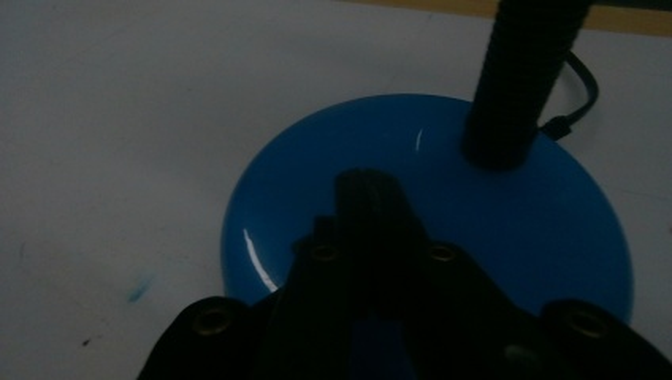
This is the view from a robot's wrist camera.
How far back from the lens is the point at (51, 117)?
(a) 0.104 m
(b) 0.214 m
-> b
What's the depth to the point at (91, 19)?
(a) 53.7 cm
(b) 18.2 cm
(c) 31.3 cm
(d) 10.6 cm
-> c
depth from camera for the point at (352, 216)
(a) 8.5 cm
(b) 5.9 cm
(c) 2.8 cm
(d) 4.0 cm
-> a
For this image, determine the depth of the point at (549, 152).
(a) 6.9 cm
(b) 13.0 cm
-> b
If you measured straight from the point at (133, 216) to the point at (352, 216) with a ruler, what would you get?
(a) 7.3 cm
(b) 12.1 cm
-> b
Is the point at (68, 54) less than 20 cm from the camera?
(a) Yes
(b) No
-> b
